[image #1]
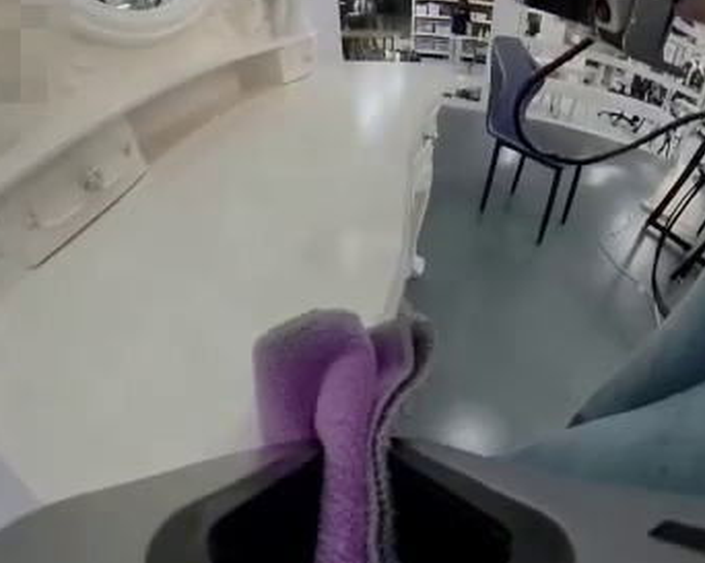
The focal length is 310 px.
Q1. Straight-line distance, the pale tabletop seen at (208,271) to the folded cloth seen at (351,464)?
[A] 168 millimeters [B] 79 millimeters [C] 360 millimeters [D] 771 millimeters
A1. A

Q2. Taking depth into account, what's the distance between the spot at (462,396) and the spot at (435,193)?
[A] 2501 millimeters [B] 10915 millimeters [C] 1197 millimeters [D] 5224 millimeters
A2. C

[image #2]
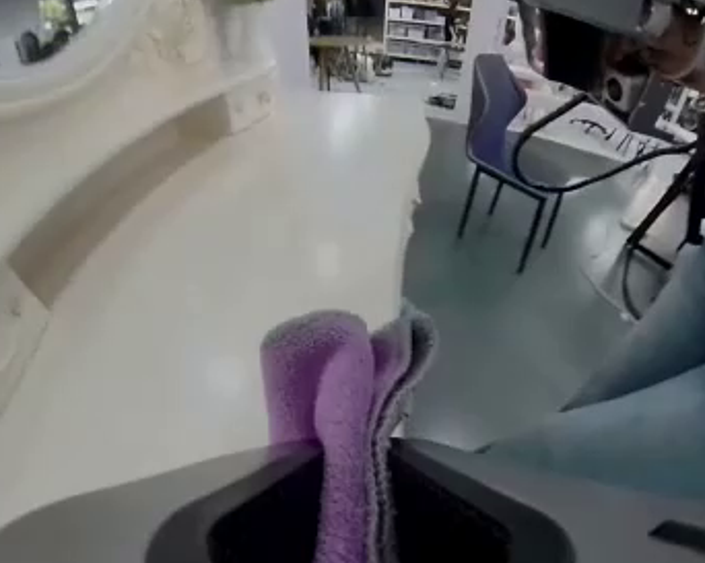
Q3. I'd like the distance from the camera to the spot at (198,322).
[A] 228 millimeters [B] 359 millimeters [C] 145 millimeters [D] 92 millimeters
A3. A

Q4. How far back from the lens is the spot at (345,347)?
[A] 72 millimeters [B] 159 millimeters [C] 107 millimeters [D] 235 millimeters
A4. C

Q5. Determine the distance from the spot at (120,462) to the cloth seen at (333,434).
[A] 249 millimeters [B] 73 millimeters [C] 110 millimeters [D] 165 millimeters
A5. D

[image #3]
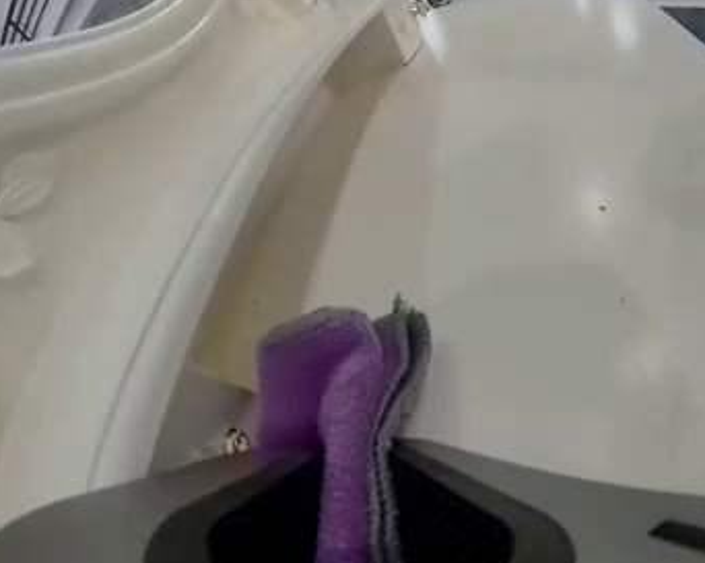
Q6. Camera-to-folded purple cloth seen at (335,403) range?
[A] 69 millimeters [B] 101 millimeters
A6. B

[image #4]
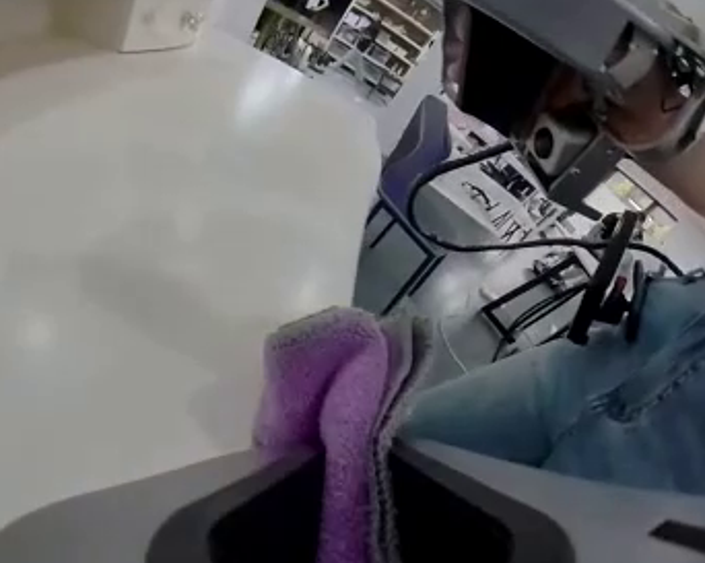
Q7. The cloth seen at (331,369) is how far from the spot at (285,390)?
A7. 19 millimeters.

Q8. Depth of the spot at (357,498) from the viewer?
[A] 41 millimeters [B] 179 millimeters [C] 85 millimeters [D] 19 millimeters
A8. C

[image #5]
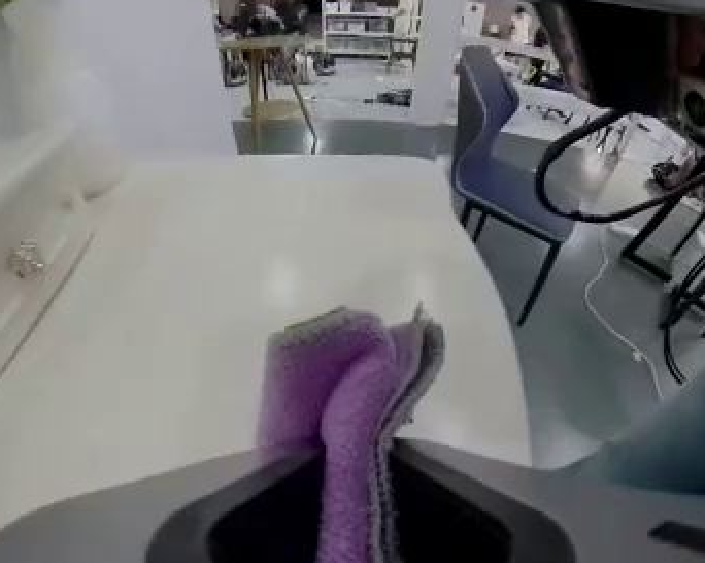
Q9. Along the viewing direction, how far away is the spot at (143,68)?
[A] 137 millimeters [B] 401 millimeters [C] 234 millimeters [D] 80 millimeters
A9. B

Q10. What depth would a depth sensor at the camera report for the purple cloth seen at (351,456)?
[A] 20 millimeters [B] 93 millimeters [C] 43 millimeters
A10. B

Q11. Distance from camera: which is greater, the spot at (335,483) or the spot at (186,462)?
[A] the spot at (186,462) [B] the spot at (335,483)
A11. A

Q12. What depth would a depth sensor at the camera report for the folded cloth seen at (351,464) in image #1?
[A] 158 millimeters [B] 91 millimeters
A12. B

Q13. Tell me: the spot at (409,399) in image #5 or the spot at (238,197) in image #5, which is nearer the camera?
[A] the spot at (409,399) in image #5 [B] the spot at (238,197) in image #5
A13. A

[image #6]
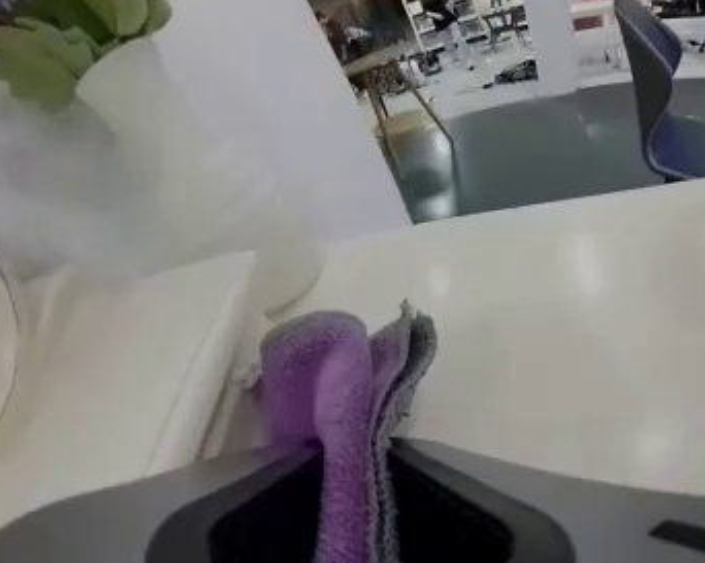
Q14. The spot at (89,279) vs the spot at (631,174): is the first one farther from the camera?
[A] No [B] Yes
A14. A

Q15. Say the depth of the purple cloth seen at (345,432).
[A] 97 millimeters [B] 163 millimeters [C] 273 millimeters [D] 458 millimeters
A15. A

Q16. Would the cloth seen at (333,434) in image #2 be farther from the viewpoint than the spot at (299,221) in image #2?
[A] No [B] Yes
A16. A

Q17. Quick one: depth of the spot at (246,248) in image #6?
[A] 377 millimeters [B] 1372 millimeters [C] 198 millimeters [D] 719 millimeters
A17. C

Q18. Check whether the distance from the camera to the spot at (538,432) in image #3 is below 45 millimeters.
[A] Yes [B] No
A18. B

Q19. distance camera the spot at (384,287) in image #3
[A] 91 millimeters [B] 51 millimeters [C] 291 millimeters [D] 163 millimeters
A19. D

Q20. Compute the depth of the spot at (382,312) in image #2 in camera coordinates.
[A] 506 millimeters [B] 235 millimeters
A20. B

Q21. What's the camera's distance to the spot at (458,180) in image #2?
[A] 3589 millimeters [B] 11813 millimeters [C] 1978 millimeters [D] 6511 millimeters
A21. C

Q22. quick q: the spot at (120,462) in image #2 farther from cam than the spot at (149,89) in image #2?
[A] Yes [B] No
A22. B

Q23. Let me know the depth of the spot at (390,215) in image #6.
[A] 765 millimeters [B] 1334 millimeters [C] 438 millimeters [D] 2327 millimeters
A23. A

